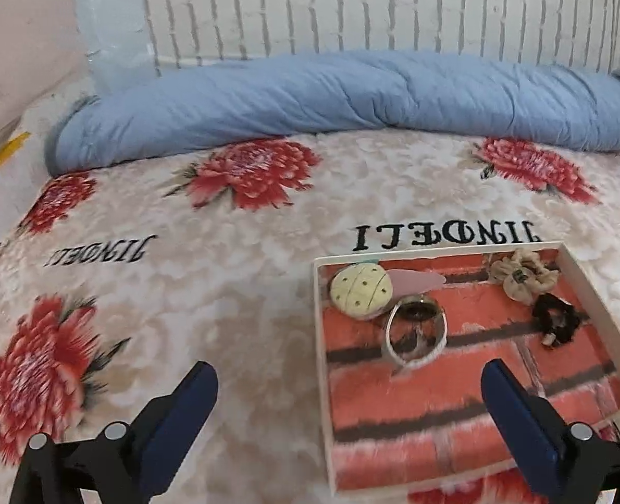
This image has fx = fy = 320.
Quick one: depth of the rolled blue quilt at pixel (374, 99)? about 62.0 cm
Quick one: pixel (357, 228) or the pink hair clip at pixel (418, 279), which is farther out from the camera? pixel (357, 228)
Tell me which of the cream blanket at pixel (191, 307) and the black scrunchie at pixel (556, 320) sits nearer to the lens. the black scrunchie
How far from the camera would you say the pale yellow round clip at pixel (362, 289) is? about 29.8 cm
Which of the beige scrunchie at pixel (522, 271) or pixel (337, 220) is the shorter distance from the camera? the beige scrunchie at pixel (522, 271)
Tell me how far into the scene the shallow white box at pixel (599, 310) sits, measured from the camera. about 25.7 cm
